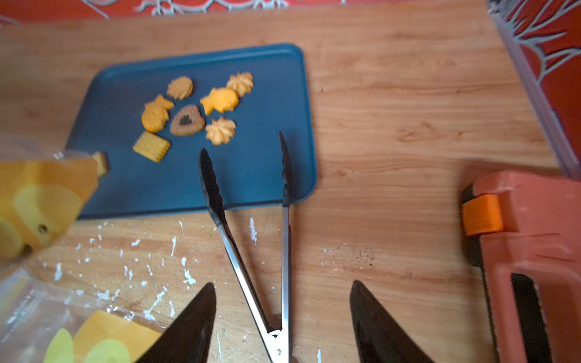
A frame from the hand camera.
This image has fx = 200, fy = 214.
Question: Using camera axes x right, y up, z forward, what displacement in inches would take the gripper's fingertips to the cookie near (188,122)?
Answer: (-5.7, 5.0, 8.4)

